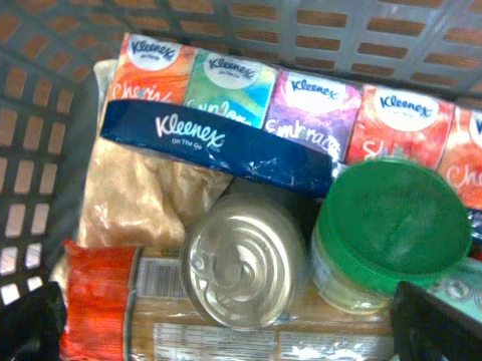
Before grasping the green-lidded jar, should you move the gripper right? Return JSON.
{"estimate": true}

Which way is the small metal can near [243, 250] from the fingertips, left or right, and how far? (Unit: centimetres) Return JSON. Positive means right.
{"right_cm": 0.7}

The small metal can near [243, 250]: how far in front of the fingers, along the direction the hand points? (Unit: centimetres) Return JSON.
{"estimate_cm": 8.0}

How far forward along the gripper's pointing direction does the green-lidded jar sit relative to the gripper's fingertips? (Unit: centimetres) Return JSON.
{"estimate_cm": 5.1}

